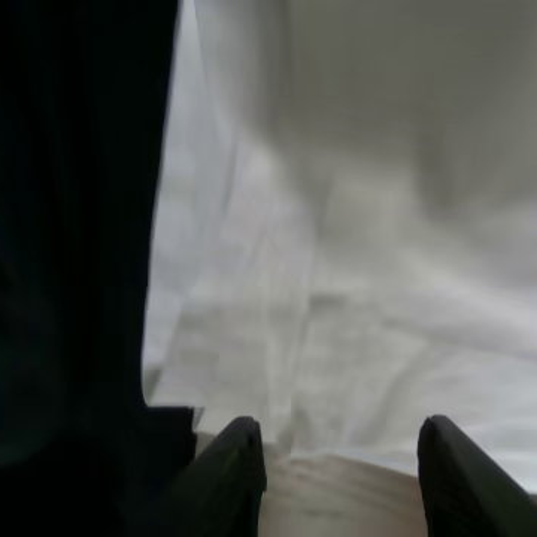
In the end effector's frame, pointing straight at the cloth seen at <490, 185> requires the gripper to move up.
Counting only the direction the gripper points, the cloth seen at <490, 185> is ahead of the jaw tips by 7.6 centimetres.
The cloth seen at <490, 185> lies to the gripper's right.
